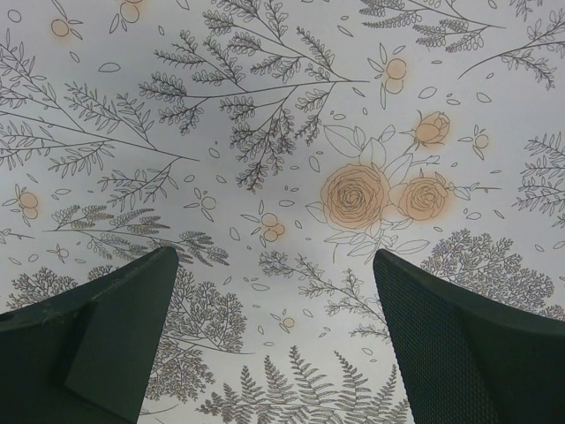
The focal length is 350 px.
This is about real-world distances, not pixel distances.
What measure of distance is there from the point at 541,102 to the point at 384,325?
6.21 inches

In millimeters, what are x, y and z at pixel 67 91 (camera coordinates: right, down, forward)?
(-111, -66, 183)

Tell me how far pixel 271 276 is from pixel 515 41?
183 millimetres

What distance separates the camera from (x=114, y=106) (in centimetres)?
18.5

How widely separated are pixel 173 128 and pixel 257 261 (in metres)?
0.091

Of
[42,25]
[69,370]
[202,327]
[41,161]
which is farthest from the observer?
[202,327]

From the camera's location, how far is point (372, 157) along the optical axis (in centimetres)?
19.4

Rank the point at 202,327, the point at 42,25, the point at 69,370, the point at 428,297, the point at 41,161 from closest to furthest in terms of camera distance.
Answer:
the point at 69,370
the point at 428,297
the point at 42,25
the point at 41,161
the point at 202,327

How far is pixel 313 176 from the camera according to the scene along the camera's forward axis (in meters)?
0.197

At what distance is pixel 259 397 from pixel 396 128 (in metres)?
0.203

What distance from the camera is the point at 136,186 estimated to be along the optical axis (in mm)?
199

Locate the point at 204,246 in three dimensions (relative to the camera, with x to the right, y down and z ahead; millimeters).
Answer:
(-43, 19, 211)

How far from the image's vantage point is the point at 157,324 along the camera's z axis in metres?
0.127

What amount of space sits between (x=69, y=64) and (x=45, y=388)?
169 mm

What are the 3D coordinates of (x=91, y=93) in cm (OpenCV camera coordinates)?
(-9.8, -6.5, 18.3)

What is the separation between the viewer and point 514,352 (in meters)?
0.063

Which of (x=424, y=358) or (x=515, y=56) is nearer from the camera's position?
(x=424, y=358)

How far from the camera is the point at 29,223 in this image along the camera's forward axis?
0.675ft

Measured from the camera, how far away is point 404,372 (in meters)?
0.118

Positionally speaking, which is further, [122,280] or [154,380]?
[154,380]

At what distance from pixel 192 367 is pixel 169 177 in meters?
0.133

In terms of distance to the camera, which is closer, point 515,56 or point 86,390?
point 86,390

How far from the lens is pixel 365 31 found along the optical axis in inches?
6.87
